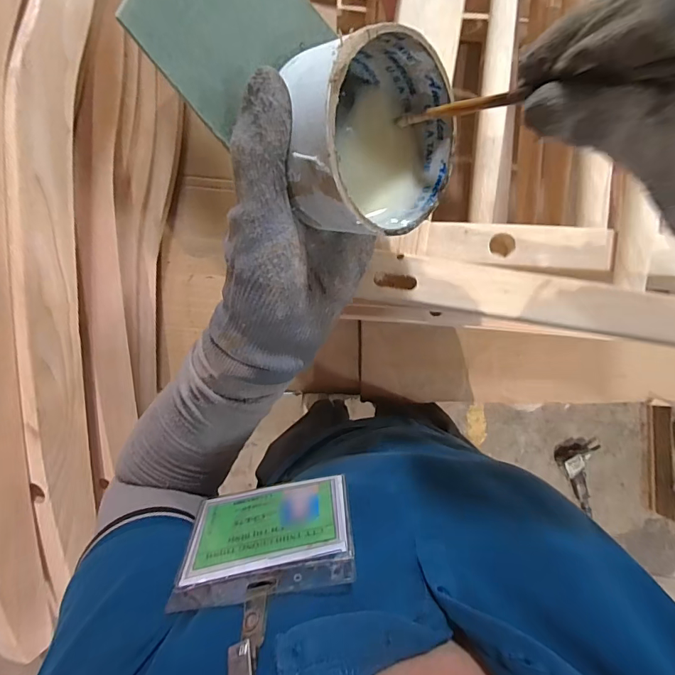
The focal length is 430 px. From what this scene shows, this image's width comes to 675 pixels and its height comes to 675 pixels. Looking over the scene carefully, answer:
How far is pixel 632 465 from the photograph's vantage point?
4.856 feet

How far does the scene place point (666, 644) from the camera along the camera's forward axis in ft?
0.65

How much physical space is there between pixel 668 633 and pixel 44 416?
0.43 meters

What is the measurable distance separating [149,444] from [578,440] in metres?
1.51

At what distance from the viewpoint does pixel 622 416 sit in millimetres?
1454

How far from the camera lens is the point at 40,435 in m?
0.35

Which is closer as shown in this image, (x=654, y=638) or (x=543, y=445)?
(x=654, y=638)

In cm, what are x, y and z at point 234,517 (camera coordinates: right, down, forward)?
(-6.6, 11.5, 27.5)

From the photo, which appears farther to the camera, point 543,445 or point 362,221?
point 543,445

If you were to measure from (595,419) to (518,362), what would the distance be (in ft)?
3.25

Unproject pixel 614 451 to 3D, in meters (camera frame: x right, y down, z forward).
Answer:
(0.935, 0.384, 1.453)

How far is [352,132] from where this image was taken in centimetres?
22.0

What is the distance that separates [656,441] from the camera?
144.8 cm

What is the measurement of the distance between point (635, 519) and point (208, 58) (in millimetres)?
1828

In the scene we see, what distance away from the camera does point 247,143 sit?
171mm

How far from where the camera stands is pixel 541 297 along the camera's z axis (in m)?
0.28

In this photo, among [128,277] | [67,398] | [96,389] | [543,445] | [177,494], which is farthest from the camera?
[543,445]

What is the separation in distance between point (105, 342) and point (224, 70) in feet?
1.12

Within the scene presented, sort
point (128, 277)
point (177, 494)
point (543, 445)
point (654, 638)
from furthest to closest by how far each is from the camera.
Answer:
point (543, 445) > point (128, 277) > point (177, 494) > point (654, 638)

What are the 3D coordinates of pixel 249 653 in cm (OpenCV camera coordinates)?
(-3.8, 13.5, 18.5)

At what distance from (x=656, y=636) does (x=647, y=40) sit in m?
0.24

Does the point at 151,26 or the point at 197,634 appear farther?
the point at 197,634

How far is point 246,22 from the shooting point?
0.579 ft
